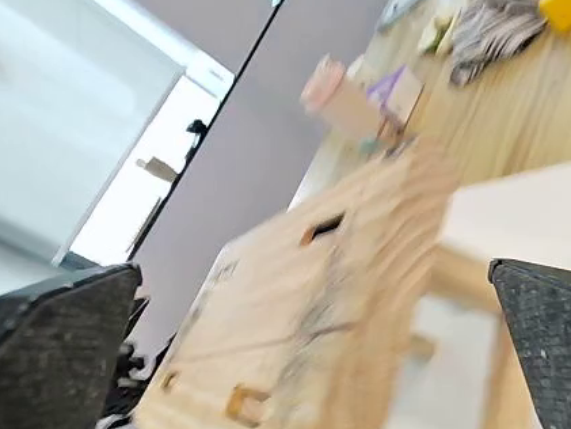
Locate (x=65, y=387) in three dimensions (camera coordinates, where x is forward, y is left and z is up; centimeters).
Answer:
(7.0, 3.8, -3.0)

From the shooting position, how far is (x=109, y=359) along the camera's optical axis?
0.280ft

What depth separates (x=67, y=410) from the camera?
0.230 ft

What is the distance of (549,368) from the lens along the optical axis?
0.239 ft

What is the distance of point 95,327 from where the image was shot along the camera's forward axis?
0.264ft

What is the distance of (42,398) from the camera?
0.210 feet

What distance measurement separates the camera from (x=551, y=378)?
72 millimetres

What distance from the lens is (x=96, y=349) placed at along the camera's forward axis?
0.081 meters

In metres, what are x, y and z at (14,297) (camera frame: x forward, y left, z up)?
(0.067, 0.043, -0.013)

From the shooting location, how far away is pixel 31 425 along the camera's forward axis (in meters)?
0.061

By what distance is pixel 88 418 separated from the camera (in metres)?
0.077

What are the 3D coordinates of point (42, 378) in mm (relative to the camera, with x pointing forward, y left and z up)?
(64, 38, -26)
